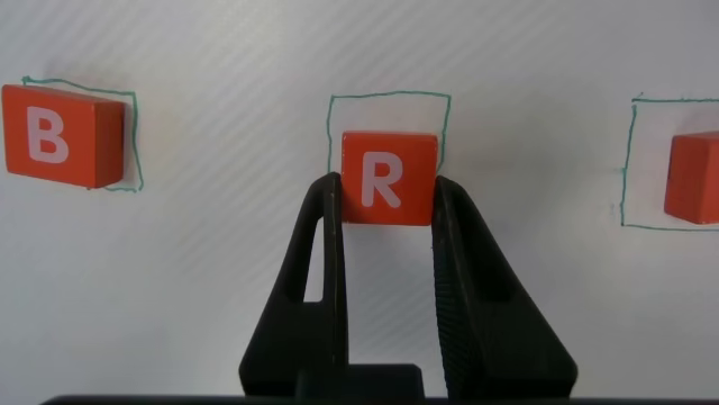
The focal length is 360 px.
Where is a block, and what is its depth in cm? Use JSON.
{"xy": [61, 124], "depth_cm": 11.6}
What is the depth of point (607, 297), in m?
0.15
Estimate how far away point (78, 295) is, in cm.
14.9
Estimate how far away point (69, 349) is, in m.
0.16
